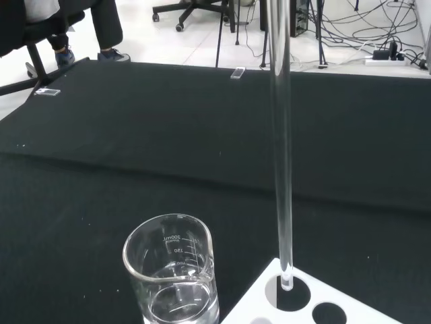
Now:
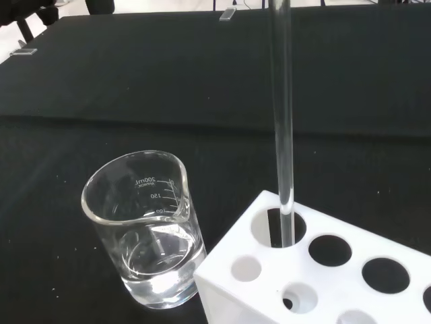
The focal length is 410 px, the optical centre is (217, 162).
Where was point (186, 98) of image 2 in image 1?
[199, 152]
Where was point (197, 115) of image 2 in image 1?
[209, 169]
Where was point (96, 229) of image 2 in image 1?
[131, 281]
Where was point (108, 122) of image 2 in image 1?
[128, 170]
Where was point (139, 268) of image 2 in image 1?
[163, 316]
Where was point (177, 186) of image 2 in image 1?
[200, 245]
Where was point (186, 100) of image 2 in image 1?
[199, 154]
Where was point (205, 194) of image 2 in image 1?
[215, 246]
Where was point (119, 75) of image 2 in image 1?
[137, 124]
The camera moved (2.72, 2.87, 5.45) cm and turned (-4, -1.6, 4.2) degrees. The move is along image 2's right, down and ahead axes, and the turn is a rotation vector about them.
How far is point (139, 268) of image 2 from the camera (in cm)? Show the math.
Match in image 1: (163, 316)
Lens distortion: small
Without the rotation = (163, 316) rotated by (4, 1.6, -4.2) degrees = (186, 287)
Disparity in x = 186 - 139 = 47 px
Pixels from centre = 186 - 217 = -31 px
Depth = (focal length · move right - pixels from centre · move ahead) / disparity = (410 · 2.72 - (-31) · 5.45) / 47 = (1115.2 - (-168.95)) / 47 = 1284.15 / 47 = 27.3 cm
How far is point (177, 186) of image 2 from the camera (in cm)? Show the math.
Match in image 1: (200, 245)
Lens distortion: small
Without the rotation = (200, 245) rotated by (4, 1.6, -4.2) degrees = (217, 216)
Disparity in x = 217 - 177 = 40 px
Pixels from centre = 217 - 217 = 0 px
Depth = (focal length · move right - pixels from centre · move ahead) / disparity = (410 · 2.72 - 0 · 5.45) / 40 = (1115.2 - 0) / 40 = 1115.2 / 40 = 27.9 cm
